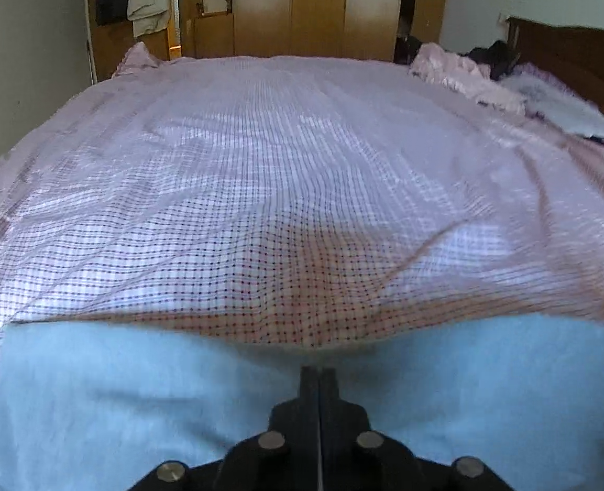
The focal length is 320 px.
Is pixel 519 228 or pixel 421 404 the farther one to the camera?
pixel 519 228

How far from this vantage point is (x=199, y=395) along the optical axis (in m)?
0.165

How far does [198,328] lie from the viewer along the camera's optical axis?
0.203 metres

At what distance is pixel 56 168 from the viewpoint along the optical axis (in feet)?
1.302

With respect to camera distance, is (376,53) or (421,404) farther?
(376,53)

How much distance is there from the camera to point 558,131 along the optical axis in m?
0.690

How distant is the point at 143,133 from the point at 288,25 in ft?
7.132

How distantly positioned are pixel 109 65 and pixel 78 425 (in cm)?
337.7

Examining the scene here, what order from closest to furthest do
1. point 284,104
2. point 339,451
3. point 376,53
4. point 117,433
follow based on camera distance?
1. point 339,451
2. point 117,433
3. point 284,104
4. point 376,53

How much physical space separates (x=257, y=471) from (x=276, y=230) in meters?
0.230

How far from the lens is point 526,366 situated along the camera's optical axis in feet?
0.516

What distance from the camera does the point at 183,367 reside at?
17.4cm

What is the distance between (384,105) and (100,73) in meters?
3.151

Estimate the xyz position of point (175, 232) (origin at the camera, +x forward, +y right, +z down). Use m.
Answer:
(0.272, -0.113, -0.014)

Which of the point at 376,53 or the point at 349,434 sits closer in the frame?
the point at 349,434

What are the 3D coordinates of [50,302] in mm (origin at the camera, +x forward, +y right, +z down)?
(206, -212, 38)

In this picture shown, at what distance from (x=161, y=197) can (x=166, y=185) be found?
23 millimetres

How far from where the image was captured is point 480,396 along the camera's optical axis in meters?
0.155

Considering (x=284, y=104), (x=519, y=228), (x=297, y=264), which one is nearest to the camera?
(x=297, y=264)

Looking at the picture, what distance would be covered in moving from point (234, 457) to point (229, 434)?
10.3 cm

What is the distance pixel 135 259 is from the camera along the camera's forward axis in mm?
246

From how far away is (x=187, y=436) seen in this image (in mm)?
147

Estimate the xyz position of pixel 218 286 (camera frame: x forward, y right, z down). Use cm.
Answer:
(22.8, -6.1, 2.9)
